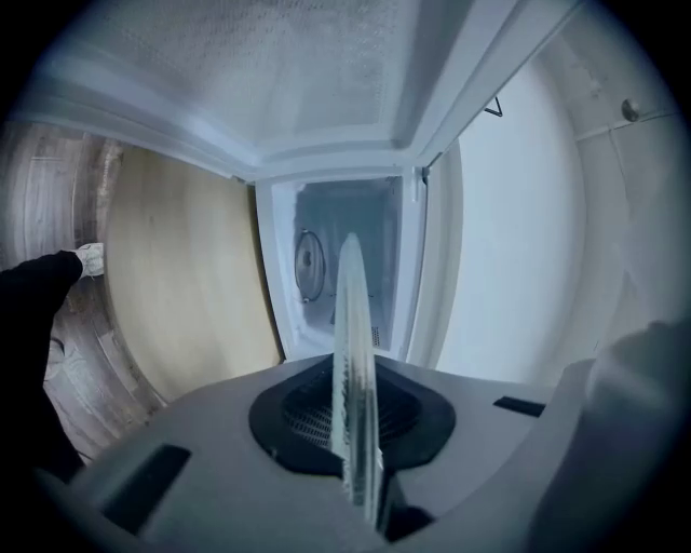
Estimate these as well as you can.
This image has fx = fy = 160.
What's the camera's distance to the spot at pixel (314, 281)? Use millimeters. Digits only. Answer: 423
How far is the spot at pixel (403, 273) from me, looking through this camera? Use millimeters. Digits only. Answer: 220
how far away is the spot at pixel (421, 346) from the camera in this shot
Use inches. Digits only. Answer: 43
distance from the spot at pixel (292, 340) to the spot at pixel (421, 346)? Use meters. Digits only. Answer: 1.12
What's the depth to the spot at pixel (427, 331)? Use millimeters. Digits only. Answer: 1053
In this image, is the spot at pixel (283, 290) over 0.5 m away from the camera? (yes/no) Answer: no
